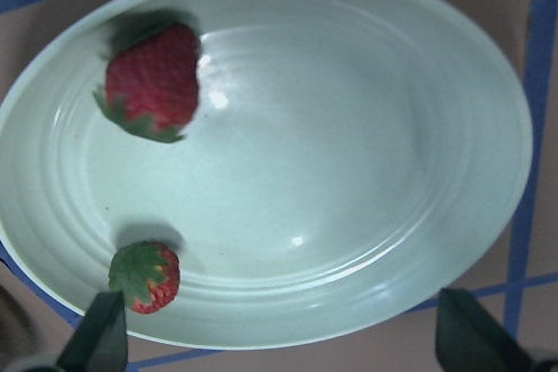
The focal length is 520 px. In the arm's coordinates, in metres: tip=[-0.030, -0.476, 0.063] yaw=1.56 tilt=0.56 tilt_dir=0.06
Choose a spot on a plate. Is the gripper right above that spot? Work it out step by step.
Plate: at (350, 166)
Where the gripper would land: (266, 161)
Error right in the picture ≈ 0.033 m
Error up in the picture ≈ -0.006 m
Picture right, in the arm's axes = (cos(yaw), sin(yaw)) = (cos(1.56), sin(1.56)) = (0.011, 1.000)
Picture up, in the arm's axes = (-sin(yaw), cos(yaw)) = (-1.000, 0.011)
Move = error right × picture right + error up × picture up = 0.033 × (0.011, 1.000) + (-0.006) × (-1.000, 0.011) = (0.006, 0.033) m
New position = tip + move = (-0.030, -0.476) + (0.006, 0.033) = (-0.024, -0.443) m
Distance to move = √(0.006² + 0.033²) = 0.034 m
Lined up (within 0.02 m)? 0.034 ≥ 0.02, so no
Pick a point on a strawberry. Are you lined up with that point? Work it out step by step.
Strawberry: at (146, 267)
Where the gripper would land: (266, 161)
Error right in the picture ≈ -0.052 m
Error up in the picture ≈ -0.044 m
Picture right, in the arm's axes = (cos(yaw), sin(yaw)) = (cos(1.56), sin(1.56)) = (0.011, 1.000)
Picture up, in the arm's axes = (-sin(yaw), cos(yaw)) = (-1.000, 0.011)
Move = error right × picture right + error up × picture up = -0.052 × (0.011, 1.000) + (-0.044) × (-1.000, 0.011) = (0.043, -0.052) m
New position = tip + move = (-0.030, -0.476) + (0.043, -0.052) = (0.013, -0.528) m
Distance to move = √(0.043² + (-0.052)²) = 0.067 m
Lined up (within 0.02 m)? 0.067 ≥ 0.02, so no
